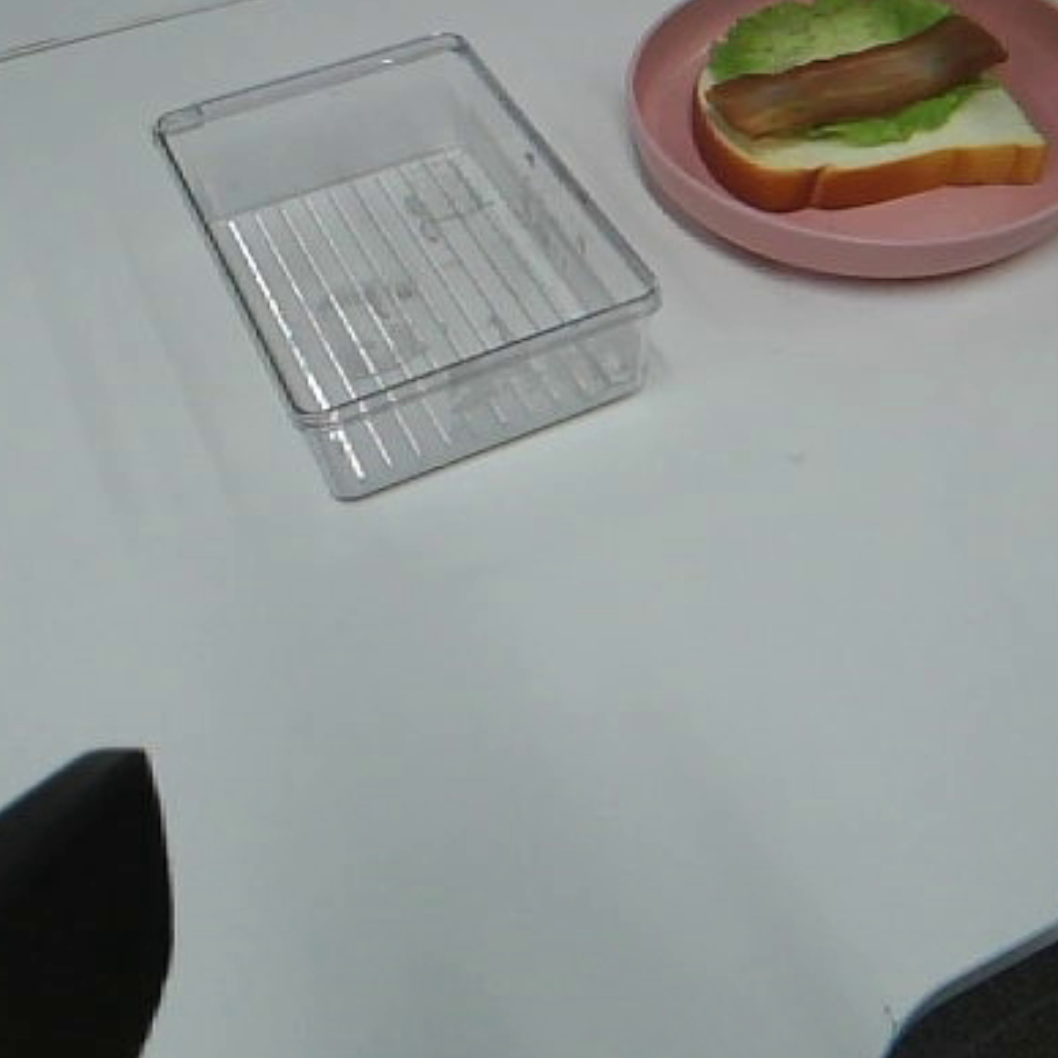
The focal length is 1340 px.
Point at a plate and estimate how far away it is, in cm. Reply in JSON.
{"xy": [950, 230], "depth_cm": 54.9}
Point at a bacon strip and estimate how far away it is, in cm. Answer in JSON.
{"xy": [876, 80], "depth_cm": 56.8}
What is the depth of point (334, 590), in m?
0.442
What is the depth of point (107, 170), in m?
0.592
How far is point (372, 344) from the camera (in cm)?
51.9
